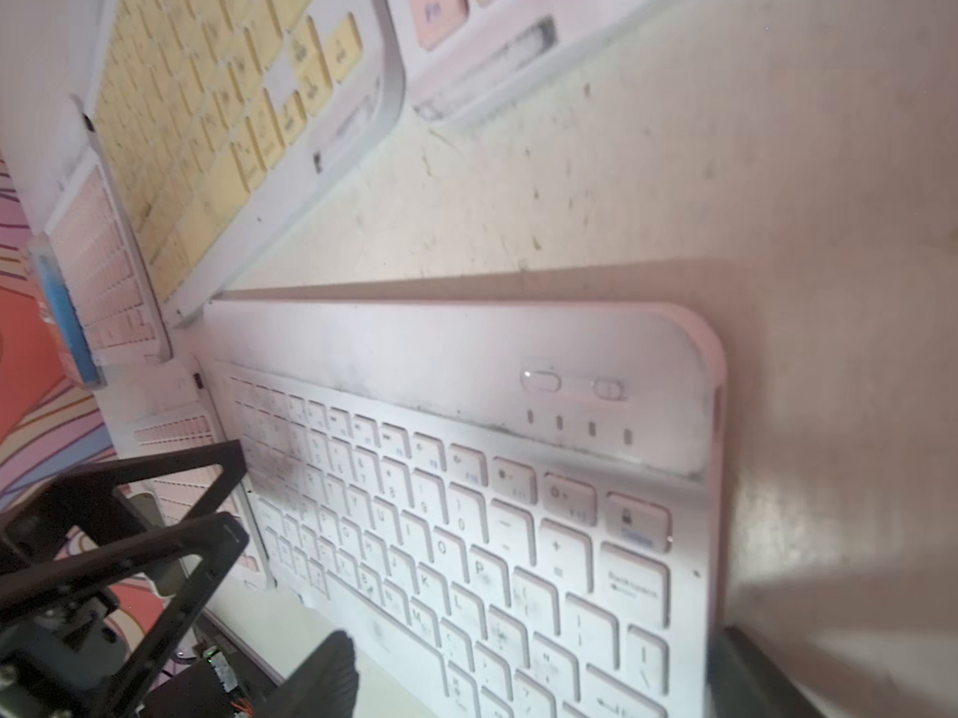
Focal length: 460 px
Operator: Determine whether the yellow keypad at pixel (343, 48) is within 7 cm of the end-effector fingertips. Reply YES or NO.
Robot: NO
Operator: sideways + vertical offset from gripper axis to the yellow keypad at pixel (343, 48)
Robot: left by 5.0 cm / up by 10.9 cm
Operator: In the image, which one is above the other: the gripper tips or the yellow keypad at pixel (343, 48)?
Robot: the yellow keypad at pixel (343, 48)
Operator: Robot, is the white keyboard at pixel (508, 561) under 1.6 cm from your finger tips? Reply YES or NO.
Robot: NO
